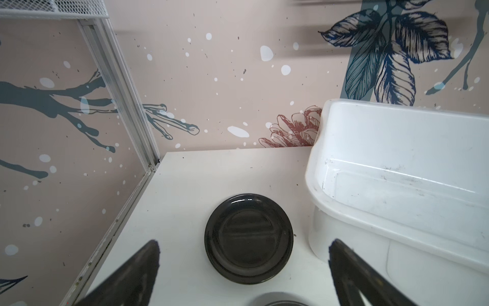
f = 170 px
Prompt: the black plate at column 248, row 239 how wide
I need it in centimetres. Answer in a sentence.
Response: For the black plate at column 248, row 239, the width is 14.6 cm.

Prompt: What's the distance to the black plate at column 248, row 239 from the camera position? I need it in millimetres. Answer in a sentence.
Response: Relative to the camera, the black plate at column 248, row 239 sits at a depth of 297 mm.

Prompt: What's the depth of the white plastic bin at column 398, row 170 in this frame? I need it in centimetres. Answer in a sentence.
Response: The range from the camera to the white plastic bin at column 398, row 170 is 39.9 cm.

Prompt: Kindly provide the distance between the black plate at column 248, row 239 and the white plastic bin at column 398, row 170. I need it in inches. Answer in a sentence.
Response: The Euclidean distance from the black plate at column 248, row 239 to the white plastic bin at column 398, row 170 measures 14.9 in.

